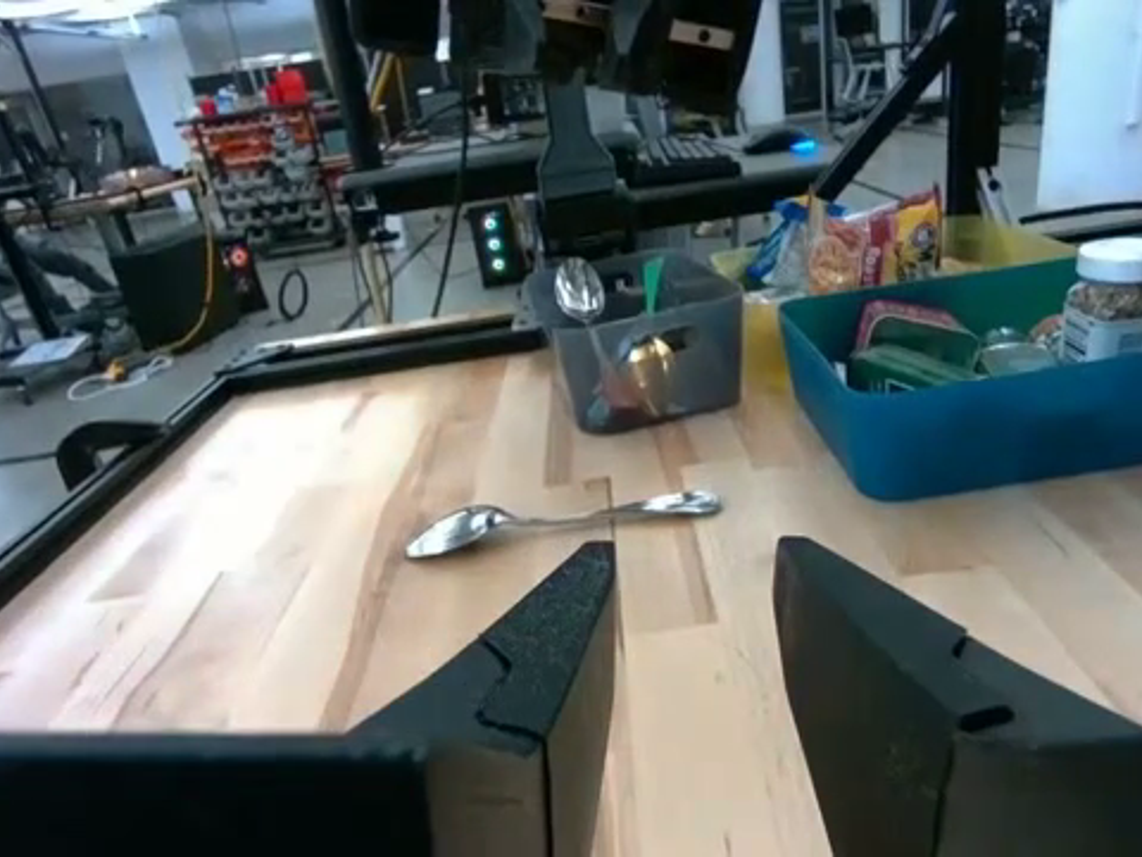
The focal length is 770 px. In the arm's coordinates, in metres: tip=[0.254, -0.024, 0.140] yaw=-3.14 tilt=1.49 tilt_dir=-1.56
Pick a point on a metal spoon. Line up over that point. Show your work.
Metal spoon: pixel (467, 524)
Spot straight below the gripper: below the image
Error right in the image ≈ -0.126 m
Error up in the image ≈ 0.289 m
Image right, in the arm's axes = (cos(yaw), sin(yaw)) = (cos(-3.14), sin(-3.14)) = (-1.000, -0.002)
Image up, in the arm's axes = (-sin(yaw), cos(yaw)) = (0.002, -1.000)
Move = error right × image right + error up × image up = -0.126 × (-1.000, -0.002) + 0.289 × (0.002, -1.000) = (0.127, -0.289) m
Goal = tip + move = (0.254, -0.024) + (0.127, -0.289) = (0.381, -0.313) m
Distance to move = √(0.127² + (-0.289)²) = 0.316 m
Lined up before the move (within 0.02 m)? 0.316 ≥ 0.02, so no
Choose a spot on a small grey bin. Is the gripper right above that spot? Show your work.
Small grey bin: pixel (695, 320)
Spot straight below the gripper: below the image
Error right in the image ≈ 0.023 m
Error up in the image ≈ 0.416 m
Image right, in the arm's axes = (cos(yaw), sin(yaw)) = (cos(-3.14), sin(-3.14)) = (-1.000, -0.002)
Image up, in the arm's axes = (-sin(yaw), cos(yaw)) = (0.002, -1.000)
Move = error right × image right + error up × image up = 0.023 × (-1.000, -0.002) + 0.416 × (0.002, -1.000) = (-0.022, -0.416) m
Goal = tip + move = (0.254, -0.024) + (-0.022, -0.416) = (0.232, -0.440) m
Distance to move = √((-0.022)² + (-0.416)²) = 0.417 m
Lined up (within 0.02 m)? 0.417 ≥ 0.02, so no
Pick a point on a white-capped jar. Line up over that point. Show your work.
White-capped jar: pixel (1124, 301)
Spot straight below the gripper: below the image
Error right in the image ≈ 0.240 m
Error up in the image ≈ 0.302 m
Image right, in the arm's axes = (cos(yaw), sin(yaw)) = (cos(-3.14), sin(-3.14)) = (-1.000, -0.002)
Image up, in the arm's axes = (-sin(yaw), cos(yaw)) = (0.002, -1.000)
Move = error right × image right + error up × image up = 0.240 × (-1.000, -0.002) + 0.302 × (0.002, -1.000) = (-0.239, -0.302) m
Goal = tip + move = (0.254, -0.024) + (-0.239, -0.302) = (0.015, -0.326) m
Distance to move = √((-0.239)² + (-0.302)²) = 0.385 m
Lined up before the move (within 0.02 m)? 0.385 ≥ 0.02, so no
